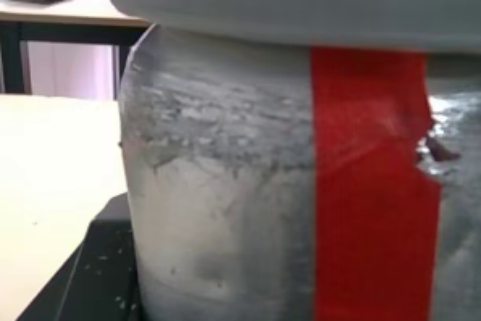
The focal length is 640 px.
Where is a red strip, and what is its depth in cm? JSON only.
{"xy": [376, 210], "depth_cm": 5.6}
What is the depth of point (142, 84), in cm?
6.2
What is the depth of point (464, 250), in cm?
5.7
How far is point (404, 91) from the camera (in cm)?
5.7
